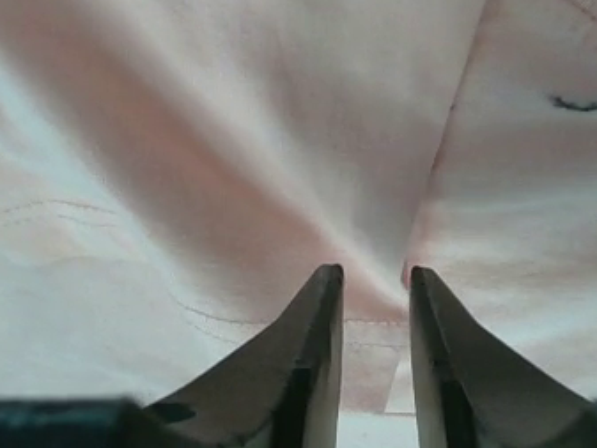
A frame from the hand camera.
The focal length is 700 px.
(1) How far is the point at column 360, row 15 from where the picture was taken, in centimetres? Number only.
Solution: 13.0
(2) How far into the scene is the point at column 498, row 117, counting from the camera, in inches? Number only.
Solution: 5.2
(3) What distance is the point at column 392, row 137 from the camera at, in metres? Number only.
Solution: 0.145
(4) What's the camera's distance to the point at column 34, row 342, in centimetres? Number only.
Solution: 25.2
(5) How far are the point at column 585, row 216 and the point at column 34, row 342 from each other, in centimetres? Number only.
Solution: 19.2
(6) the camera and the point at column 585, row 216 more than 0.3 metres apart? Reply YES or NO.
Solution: NO
